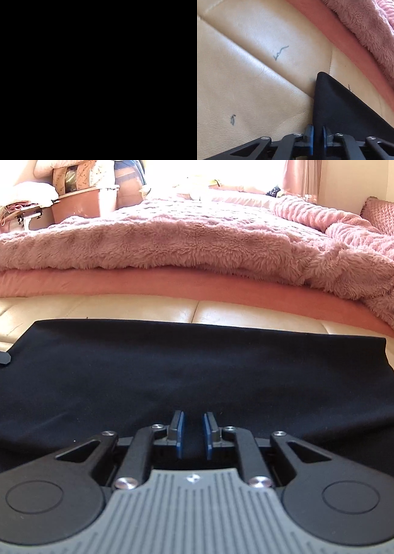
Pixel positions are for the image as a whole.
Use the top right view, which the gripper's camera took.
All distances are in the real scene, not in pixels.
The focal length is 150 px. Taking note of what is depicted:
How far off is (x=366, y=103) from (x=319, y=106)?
164 mm

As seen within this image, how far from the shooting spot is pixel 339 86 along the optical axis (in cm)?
20.4

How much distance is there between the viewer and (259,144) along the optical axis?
88 mm

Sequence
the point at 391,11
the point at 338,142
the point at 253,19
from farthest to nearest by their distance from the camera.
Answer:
the point at 391,11 > the point at 253,19 > the point at 338,142

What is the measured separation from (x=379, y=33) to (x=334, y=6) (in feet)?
0.475

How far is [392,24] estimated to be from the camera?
1.183 meters

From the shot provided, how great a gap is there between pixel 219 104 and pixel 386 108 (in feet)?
1.379

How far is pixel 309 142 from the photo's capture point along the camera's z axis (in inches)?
3.94

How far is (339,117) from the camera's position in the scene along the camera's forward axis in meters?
0.188

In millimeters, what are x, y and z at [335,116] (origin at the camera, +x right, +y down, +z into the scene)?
(51, 48, 184)

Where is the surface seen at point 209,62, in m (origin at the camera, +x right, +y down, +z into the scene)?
(-0.086, -0.018, 0.128)

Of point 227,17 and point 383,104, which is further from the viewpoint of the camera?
point 383,104

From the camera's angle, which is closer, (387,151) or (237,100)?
(387,151)

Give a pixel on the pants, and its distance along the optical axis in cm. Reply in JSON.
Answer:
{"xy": [339, 107], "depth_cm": 19.4}

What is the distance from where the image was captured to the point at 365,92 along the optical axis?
308 mm

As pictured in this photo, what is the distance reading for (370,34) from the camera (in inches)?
13.12

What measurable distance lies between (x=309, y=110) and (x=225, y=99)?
102 mm

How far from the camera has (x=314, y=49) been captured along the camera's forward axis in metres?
0.245
